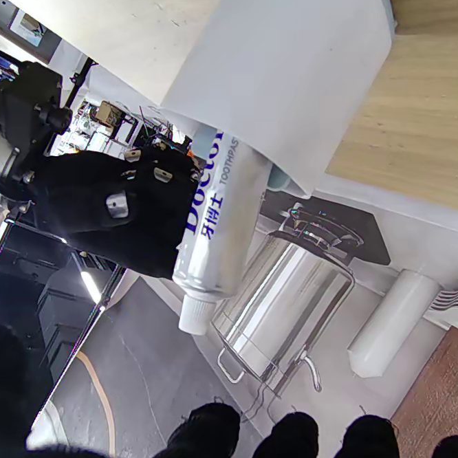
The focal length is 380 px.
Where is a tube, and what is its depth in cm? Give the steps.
Location: (224, 210)
Edge pixels: (191, 332), (242, 143)
Size in the image = √((242 − 191)² + (332 − 143)²) = 196 px
Real size ≈ 9.8 cm
Distance = focal length × real size / size in the image = 380 × 9.8 / 196 = 19.0 cm
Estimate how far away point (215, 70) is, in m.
0.181
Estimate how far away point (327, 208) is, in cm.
71.9
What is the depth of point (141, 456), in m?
0.787
